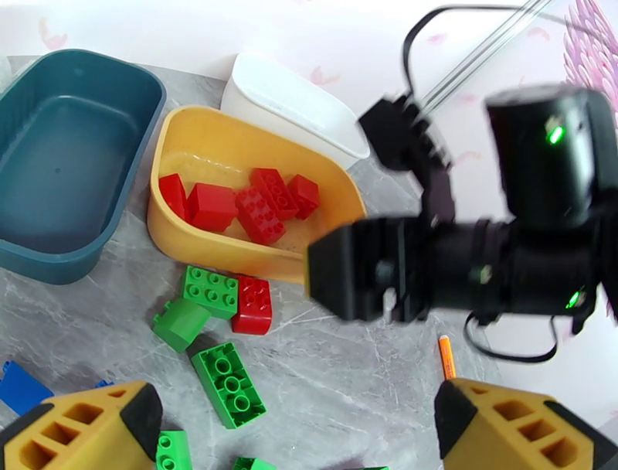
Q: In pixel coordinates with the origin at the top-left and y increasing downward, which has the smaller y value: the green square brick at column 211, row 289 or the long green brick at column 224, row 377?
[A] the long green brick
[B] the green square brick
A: [B]
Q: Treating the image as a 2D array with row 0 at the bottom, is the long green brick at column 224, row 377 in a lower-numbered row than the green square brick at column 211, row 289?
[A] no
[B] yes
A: [B]
